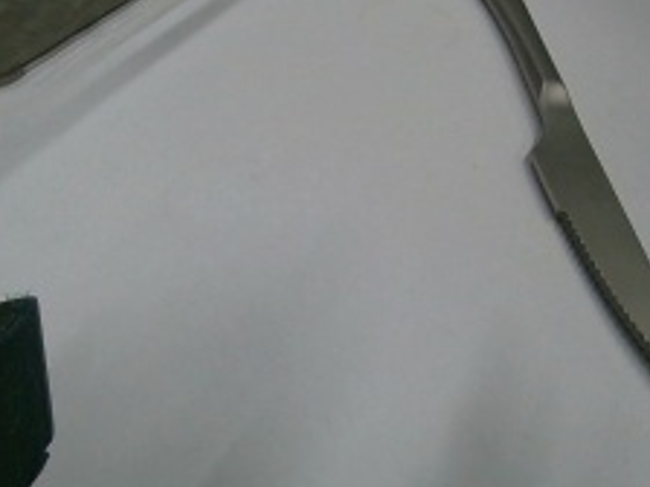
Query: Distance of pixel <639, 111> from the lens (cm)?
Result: about 23.4 centimetres
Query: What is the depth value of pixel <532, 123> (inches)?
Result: about 8.7 inches
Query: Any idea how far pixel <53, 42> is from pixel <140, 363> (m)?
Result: about 0.130 metres
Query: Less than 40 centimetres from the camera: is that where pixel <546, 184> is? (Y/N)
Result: Y
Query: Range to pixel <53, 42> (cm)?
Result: about 21.5 centimetres
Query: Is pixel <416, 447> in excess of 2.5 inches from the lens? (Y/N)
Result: Y
